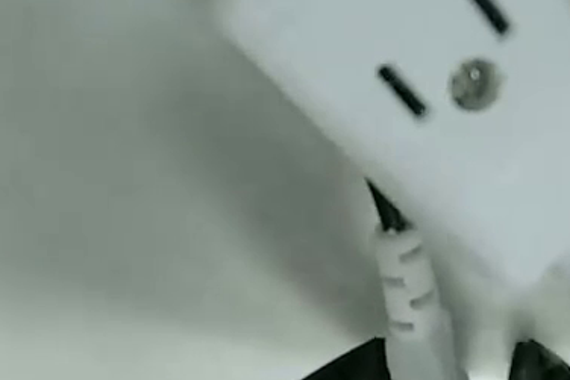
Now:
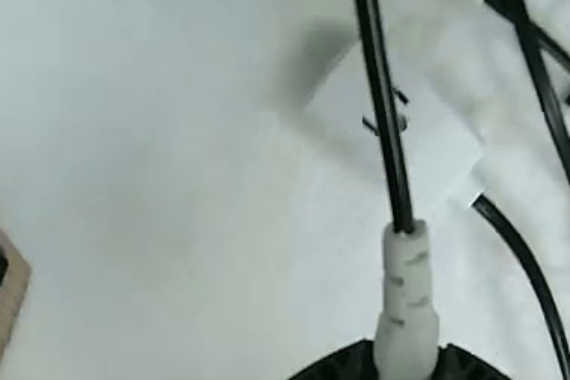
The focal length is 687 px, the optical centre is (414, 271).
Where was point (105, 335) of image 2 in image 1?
out of view
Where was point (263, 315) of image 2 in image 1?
[150, 366]
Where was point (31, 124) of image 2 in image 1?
out of view
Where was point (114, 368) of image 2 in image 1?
out of view
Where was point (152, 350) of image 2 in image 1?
out of view
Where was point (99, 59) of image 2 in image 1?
out of view
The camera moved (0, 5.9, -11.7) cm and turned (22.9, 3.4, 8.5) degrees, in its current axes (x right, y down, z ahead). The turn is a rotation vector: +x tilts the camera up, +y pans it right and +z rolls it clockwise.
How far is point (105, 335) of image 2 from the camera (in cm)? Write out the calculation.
Same point in image 1: out of view, so can't triangulate
Depth by eye ≈ 22.2 cm
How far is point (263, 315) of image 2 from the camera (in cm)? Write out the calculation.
Same point in image 1: (150, 366)
Lens distortion: small
Corrected for the turn = (150, 366) rotated by (-22.9, -3.4, -8.5) degrees = (96, 740)
Parallax in y = 740 - 315 = 425 px
Pixels from centre = 740 - 271 = 469 px
Depth = (focal length · move down - pixels from centre · move ahead) / parallax = (687 · 5.9 - 469 · (-11.7)) / 425 = (4053.3 - (-5487.3)) / 425 = 9540.6 / 425 = 22.4 cm
